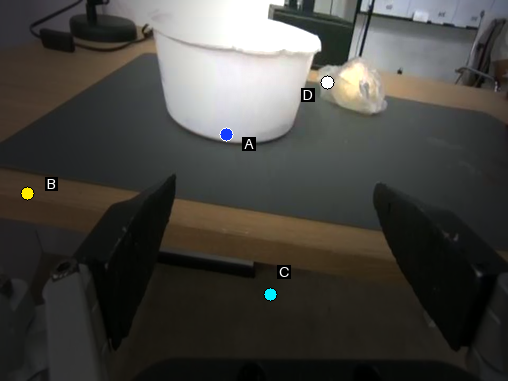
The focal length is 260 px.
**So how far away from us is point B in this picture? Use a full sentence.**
From the look of it, point B is 23.0 cm from the camera.

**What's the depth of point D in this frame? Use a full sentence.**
Relative to the camera, point D sits at a depth of 47.1 cm.

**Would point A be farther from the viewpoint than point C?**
No

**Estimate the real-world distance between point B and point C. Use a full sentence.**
In the real scene, point B and point C are separated by 105.0 cm, point to point.

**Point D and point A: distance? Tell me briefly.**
From point D to point A it is 24.9 cm.

